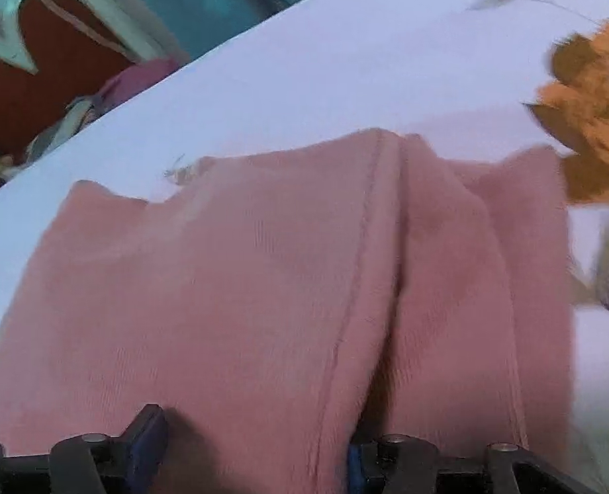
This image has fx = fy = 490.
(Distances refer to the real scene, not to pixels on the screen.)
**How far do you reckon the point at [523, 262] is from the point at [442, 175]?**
4.0 centimetres

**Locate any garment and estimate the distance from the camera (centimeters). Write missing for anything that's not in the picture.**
[243, 278], 16.2 centimetres

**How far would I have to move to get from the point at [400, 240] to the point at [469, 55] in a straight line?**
13.6 centimetres

